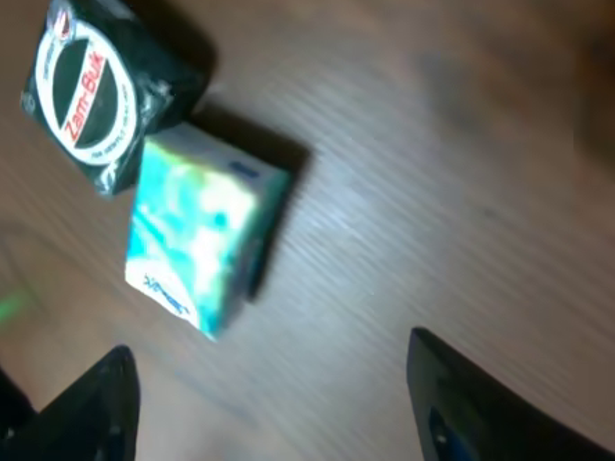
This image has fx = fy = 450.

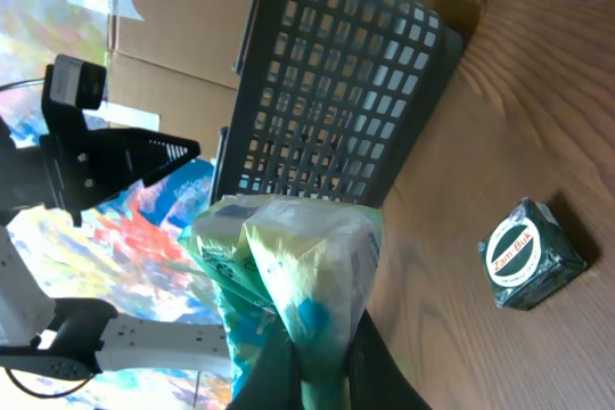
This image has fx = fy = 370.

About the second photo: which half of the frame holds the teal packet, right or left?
right
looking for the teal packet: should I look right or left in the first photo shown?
left
